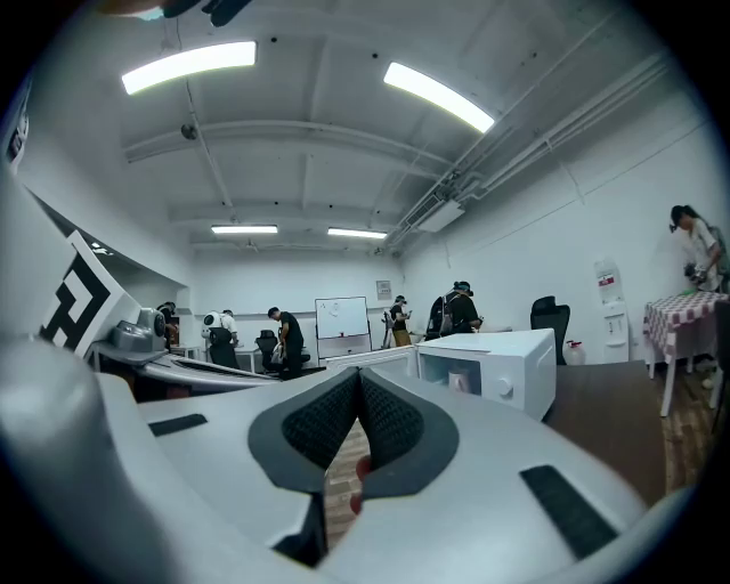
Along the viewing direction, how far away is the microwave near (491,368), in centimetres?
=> 34.0
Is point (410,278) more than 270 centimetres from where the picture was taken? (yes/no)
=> yes
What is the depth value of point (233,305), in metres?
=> 3.519
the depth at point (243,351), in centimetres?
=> 269.9
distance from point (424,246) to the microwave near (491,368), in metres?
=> 4.124
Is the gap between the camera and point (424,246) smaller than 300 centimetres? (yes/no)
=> no
